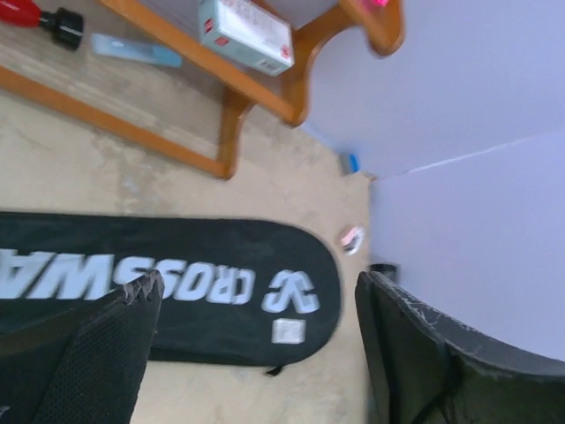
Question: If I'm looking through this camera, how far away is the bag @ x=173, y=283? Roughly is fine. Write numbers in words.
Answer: forty-six centimetres

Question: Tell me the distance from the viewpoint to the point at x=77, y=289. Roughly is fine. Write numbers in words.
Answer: thirty-eight centimetres

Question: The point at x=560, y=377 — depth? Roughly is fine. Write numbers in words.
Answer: five centimetres

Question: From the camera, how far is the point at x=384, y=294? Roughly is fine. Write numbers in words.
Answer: twelve centimetres

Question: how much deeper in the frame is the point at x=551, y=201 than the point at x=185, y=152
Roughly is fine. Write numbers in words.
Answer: eighteen centimetres

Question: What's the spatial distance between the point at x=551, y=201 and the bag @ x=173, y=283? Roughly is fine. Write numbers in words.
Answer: sixty-eight centimetres

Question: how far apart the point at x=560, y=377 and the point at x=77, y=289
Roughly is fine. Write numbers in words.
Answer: forty-one centimetres

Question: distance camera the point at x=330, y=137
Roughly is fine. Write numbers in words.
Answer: eighty centimetres

